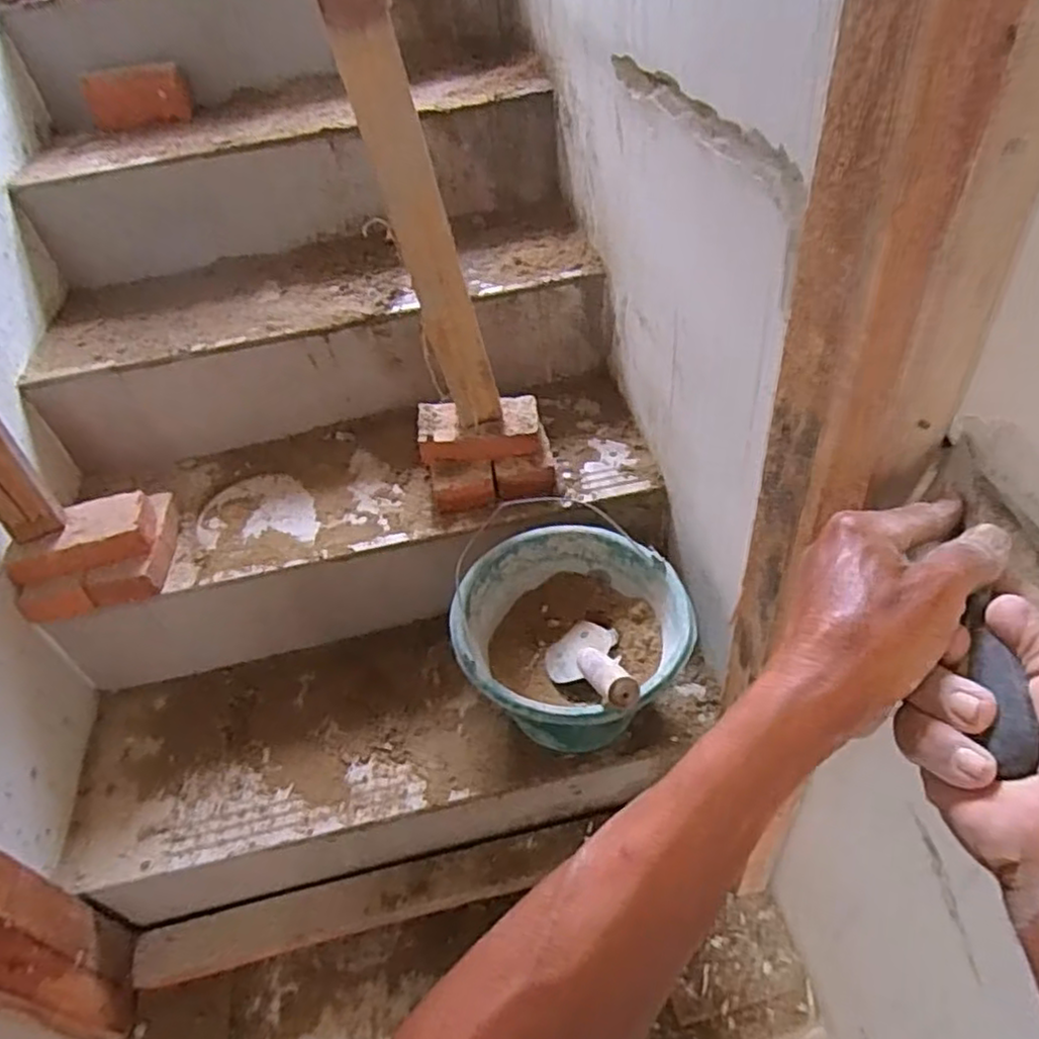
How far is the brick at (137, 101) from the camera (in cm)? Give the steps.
Endpoints: (86, 105), (189, 88)
Physical size ≈ 17.5 cm
Size in the image = √((189 − 86)² + (105 − 88)²) = 104 px
Focal length ≈ 710 px
Depth = focal length × physical size / size in the image = 710 × 17.5 / 104 = 119.5 cm
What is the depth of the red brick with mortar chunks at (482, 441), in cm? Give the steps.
Endpoints: (416, 435), (540, 425)
Physical size ≈ 16.7 cm
Size in the image = √((540 − 416)² + (435 − 425)²) = 124 px
Depth = focal length × physical size / size in the image = 710 × 16.7 / 124 = 95.6 cm
